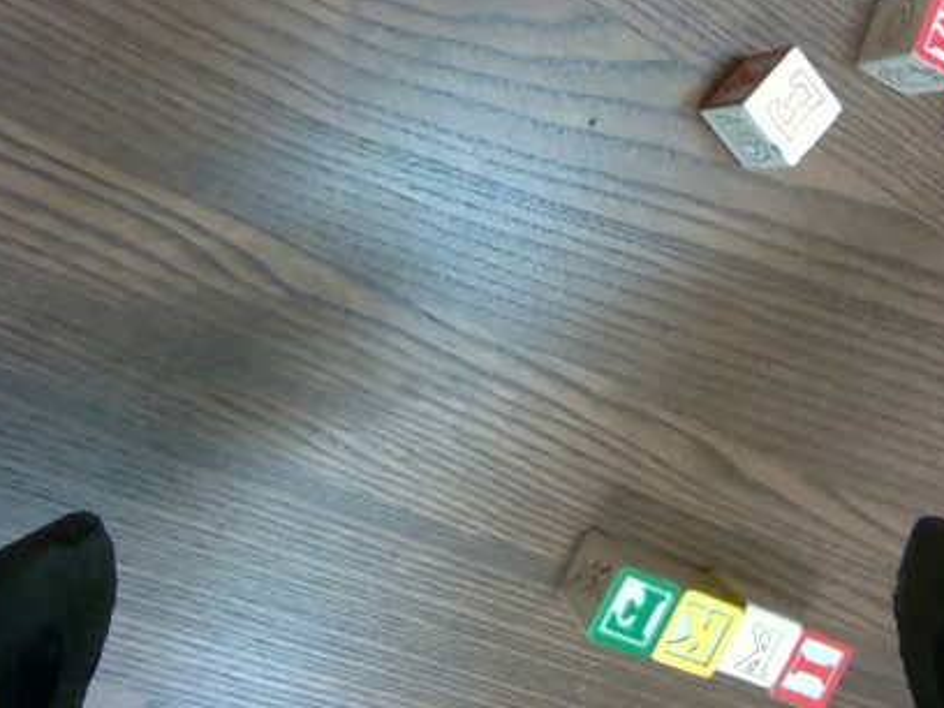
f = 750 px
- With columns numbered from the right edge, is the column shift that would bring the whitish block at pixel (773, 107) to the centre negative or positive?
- positive
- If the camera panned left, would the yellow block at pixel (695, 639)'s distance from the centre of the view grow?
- yes
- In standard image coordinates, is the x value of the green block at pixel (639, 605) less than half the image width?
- no
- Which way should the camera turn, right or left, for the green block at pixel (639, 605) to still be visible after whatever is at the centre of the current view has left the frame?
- right
